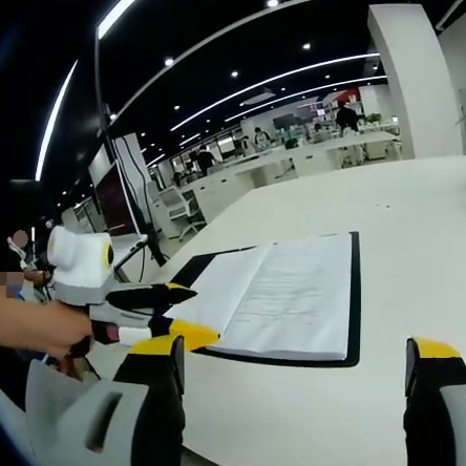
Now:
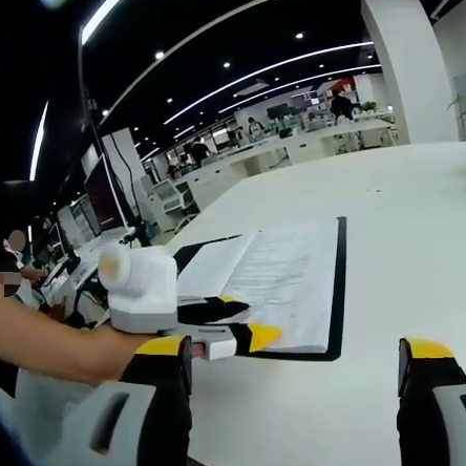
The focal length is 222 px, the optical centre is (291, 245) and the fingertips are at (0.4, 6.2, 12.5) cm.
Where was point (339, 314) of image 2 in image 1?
[356, 323]
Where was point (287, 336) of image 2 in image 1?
[306, 344]
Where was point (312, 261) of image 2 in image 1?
[327, 273]
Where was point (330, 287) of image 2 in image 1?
[346, 297]
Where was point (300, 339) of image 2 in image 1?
[319, 347]
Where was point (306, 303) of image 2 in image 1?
[324, 313]
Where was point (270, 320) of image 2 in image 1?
[289, 329]
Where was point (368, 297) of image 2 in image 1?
[383, 308]
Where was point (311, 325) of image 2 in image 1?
[329, 334]
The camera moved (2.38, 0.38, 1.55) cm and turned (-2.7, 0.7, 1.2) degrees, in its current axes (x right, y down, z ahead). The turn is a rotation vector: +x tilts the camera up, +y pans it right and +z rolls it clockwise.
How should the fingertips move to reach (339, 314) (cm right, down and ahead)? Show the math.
In image 1: (356, 323)
Lens distortion: too large to triangulate
Estimated depth ≈ 25.9 cm
Right of the camera ≈ 5.9 cm
Down from the camera ≈ 8.5 cm
From the fingertips = (right, down, depth) − fingertips = (5.9, 8.5, 25.9) − (0.4, 6.2, 12.5) = (5.5, 2.3, 13.4) cm
Between the fingers? no
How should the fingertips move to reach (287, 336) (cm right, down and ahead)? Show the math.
In image 1: (306, 344)
Lens distortion: too large to triangulate
Estimated depth ≈ 24.3 cm
Right of the camera ≈ -0.5 cm
Down from the camera ≈ 10.6 cm
From the fingertips = (right, down, depth) − fingertips = (-0.5, 10.6, 24.3) − (0.4, 6.2, 12.5) = (-0.9, 4.4, 11.8) cm
Between the fingers? no
